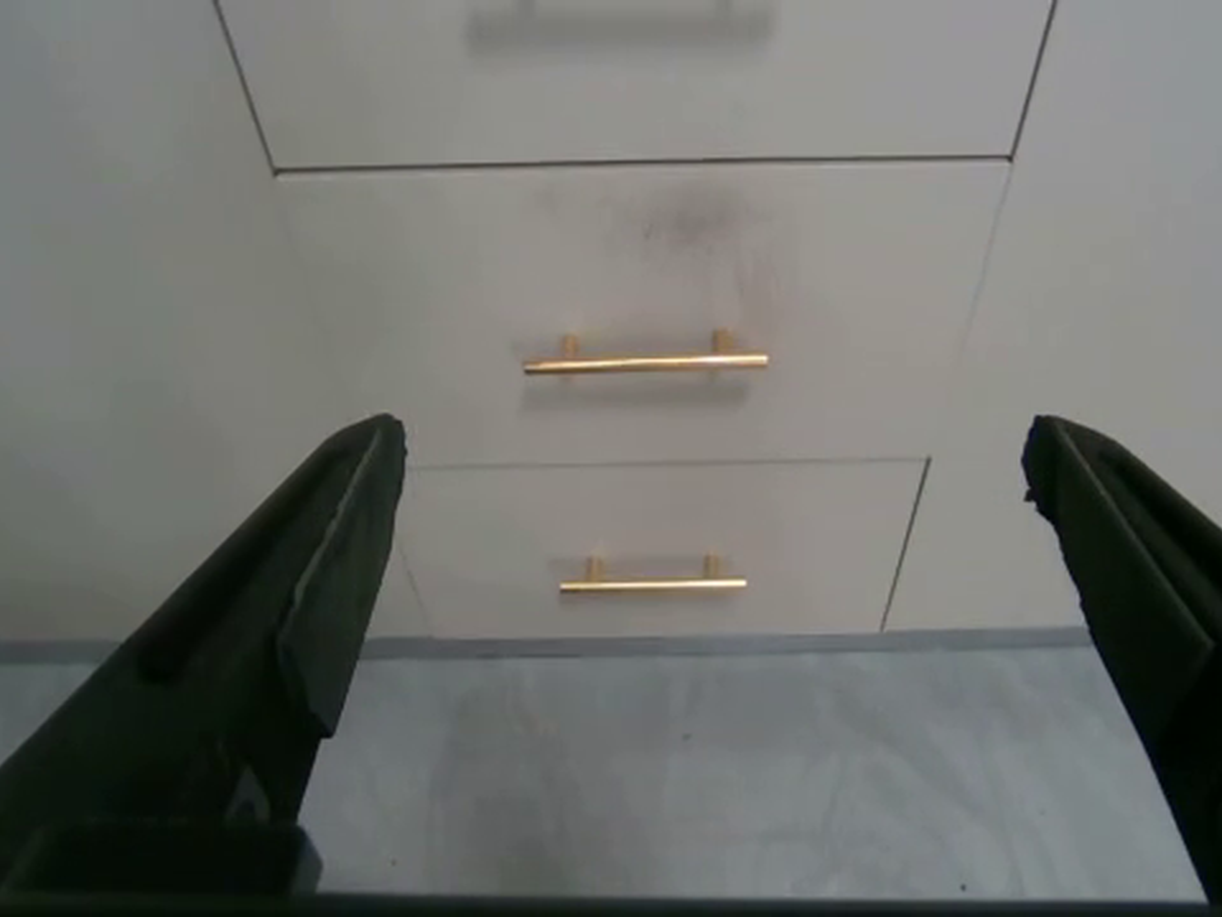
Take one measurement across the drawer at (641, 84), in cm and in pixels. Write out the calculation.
Actual size ≈ 36.1 cm
Edge pixels: (248, 84), (1029, 84)
Apparent size = 1029 - 248 = 781 px
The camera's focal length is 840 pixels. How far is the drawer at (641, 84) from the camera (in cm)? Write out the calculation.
Depth = focal length · actual size / apparent size = 840 · 36.1 / 781 = 38.8 cm
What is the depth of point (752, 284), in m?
0.456
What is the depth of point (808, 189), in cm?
42.0
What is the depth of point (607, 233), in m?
0.433
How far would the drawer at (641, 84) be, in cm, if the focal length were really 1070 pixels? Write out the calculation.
Depth = focal length · actual size / apparent size = 1070 · 36.1 / 781 = 49.5 cm
